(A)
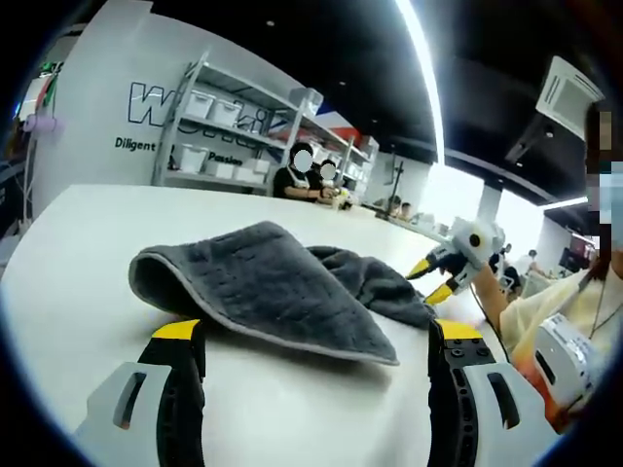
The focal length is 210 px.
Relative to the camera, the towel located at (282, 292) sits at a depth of 0.7 feet.
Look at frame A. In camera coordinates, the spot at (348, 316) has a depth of 0.6 feet.
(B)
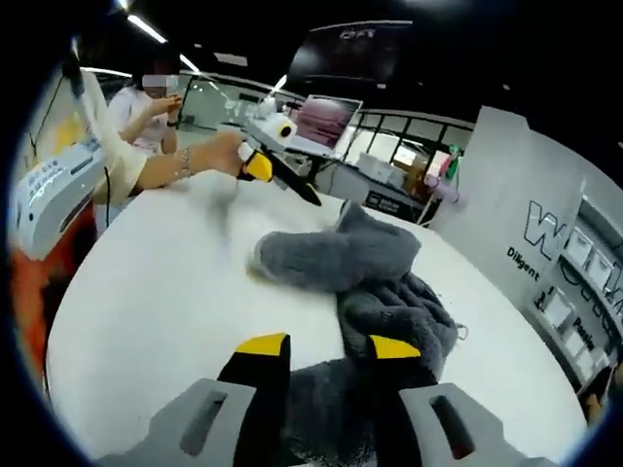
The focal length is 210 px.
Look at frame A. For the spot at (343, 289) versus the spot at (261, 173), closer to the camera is the spot at (343, 289).
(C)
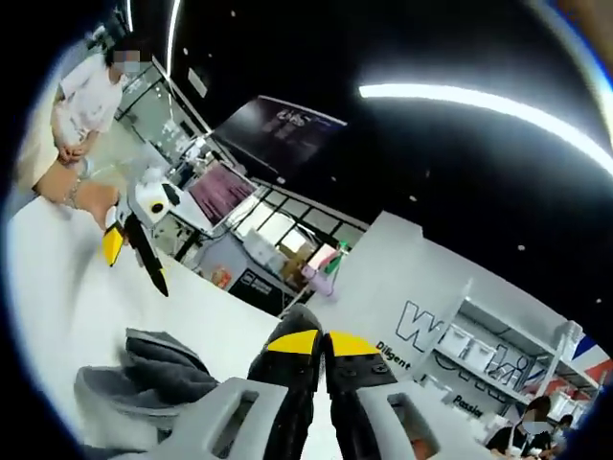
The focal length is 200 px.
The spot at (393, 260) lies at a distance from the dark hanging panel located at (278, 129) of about 8.1 feet.
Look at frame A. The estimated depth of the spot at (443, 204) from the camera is 17.3 feet.
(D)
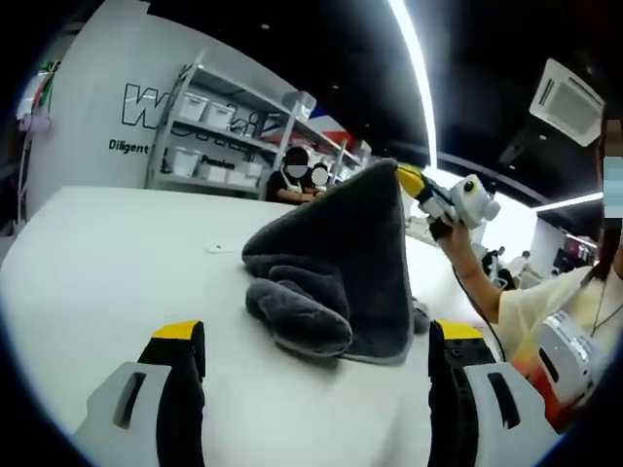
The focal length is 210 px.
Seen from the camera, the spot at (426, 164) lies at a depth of 18.3 feet.
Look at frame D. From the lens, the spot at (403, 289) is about 0.8 feet away.
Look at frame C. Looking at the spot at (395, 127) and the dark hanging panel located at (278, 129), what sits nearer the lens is the dark hanging panel located at (278, 129).
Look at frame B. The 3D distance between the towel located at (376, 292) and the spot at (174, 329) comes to 0.8 feet.
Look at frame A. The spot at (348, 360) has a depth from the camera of 0.6 feet.
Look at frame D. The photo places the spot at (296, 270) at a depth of 0.8 feet.
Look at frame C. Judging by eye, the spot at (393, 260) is 9.0 feet from the camera.
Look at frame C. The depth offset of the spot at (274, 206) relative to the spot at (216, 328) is 16.7 feet.
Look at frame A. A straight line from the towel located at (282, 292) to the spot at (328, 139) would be 13.3 feet long.
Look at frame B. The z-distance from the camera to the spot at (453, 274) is 1.8 feet.
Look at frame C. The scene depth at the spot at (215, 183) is 2.6 feet.
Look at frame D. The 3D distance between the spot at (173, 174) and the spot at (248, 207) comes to 4.4 feet.
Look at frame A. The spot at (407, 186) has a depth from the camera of 19.2 feet.
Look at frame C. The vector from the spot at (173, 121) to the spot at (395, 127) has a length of 20.1 feet.
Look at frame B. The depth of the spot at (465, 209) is 7.0 feet.
